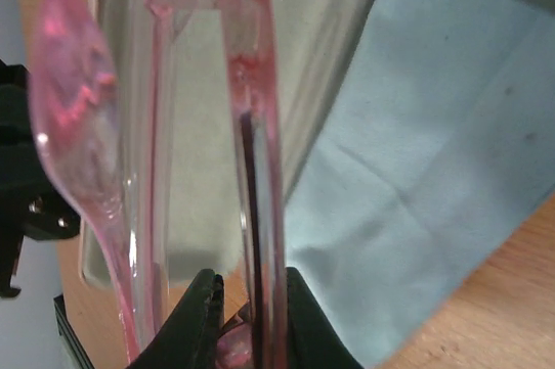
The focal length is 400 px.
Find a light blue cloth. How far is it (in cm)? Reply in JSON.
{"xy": [440, 148], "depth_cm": 11.8}
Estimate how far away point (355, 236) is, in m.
0.150
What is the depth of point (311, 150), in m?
0.159
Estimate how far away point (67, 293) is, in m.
0.613
